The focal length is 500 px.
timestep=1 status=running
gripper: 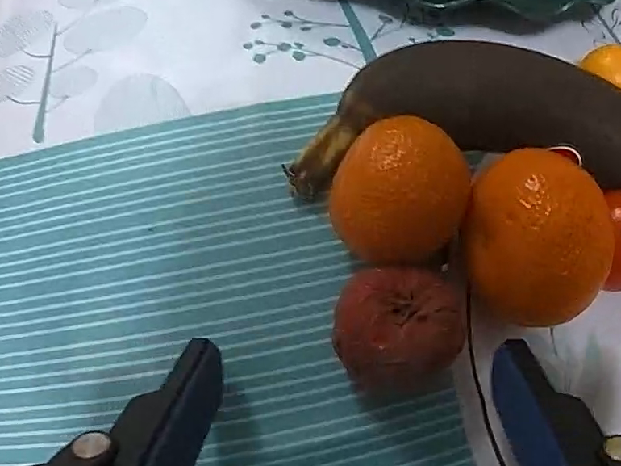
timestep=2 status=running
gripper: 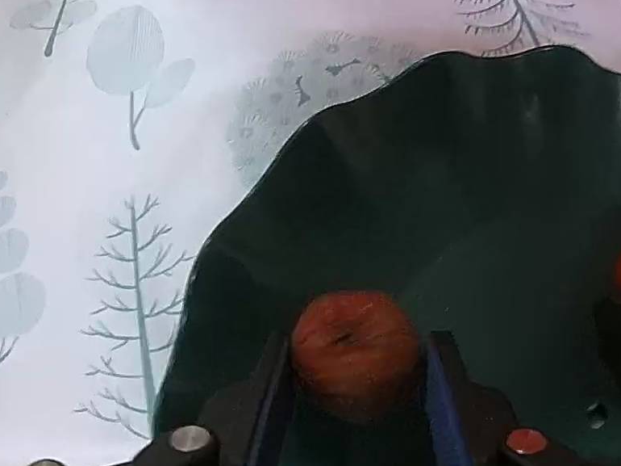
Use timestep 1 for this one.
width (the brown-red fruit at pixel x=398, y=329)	3.1 centimetres.
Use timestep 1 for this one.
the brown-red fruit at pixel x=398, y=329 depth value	11.0 centimetres.
